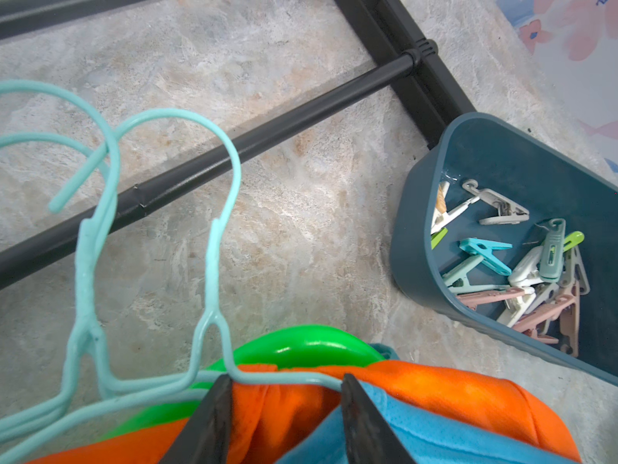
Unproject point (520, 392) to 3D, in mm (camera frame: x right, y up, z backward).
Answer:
(100, -72, -132)

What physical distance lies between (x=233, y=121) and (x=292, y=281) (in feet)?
0.48

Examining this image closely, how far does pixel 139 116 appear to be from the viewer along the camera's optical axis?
0.20m

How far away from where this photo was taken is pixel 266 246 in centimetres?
22.2

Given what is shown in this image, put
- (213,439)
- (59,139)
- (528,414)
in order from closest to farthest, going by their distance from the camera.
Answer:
(213,439) → (528,414) → (59,139)

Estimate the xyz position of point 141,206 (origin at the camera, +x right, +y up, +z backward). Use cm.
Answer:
(-11.9, 1.7, -17.4)

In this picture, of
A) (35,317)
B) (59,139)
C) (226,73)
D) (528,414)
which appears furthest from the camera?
(226,73)

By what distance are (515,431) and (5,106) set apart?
37.3 cm

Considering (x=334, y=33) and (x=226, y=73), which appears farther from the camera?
(x=334, y=33)

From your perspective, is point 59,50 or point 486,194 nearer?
point 59,50

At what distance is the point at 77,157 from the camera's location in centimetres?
19.0

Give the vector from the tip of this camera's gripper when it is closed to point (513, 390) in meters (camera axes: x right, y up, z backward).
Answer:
(0.104, -0.018, -0.036)

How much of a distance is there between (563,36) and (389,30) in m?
0.31

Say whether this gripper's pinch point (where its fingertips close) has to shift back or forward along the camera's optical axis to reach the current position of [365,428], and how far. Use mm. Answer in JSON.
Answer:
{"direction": "back", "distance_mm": 25}

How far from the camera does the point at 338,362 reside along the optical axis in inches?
4.90

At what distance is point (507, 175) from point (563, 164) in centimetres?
3.9

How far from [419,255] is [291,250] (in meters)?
0.10

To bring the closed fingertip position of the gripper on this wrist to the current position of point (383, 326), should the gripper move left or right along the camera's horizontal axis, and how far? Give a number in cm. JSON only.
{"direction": "right", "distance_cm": 7.4}

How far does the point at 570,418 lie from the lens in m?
0.28

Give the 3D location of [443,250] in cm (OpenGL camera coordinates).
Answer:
(13.3, -1.8, -27.2)

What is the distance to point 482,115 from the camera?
23.4 centimetres

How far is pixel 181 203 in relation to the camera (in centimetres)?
20.7

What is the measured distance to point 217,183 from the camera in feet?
0.72

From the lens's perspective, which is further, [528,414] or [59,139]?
[59,139]

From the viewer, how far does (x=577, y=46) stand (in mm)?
403

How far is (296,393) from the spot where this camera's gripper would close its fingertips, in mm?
8

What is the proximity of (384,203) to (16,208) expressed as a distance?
303 mm
